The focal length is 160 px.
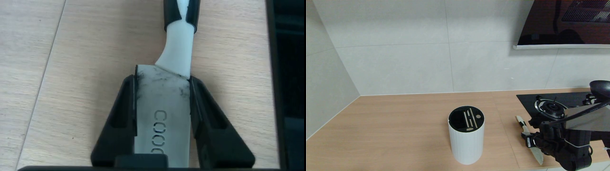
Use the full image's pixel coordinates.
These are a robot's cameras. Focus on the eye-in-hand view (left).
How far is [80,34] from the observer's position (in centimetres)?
16.2

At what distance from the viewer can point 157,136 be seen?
0.11 m

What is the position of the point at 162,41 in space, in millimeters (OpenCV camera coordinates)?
(12, -43, 158)

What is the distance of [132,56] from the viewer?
0.514 ft

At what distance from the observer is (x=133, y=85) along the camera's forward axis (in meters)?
0.12

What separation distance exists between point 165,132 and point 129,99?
0.04m

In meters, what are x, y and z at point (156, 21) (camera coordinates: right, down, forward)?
(0.006, -0.066, 0.163)

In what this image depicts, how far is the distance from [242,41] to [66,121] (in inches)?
7.34

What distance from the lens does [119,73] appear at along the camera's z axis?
0.15 m

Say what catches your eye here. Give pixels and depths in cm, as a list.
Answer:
- knife (179,43): 13.2 cm

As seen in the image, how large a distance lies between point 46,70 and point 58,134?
6.2 centimetres

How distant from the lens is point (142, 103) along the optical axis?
11.8cm

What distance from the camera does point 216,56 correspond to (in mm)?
158

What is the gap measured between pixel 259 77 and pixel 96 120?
16.1 centimetres

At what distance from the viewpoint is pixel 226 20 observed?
161mm
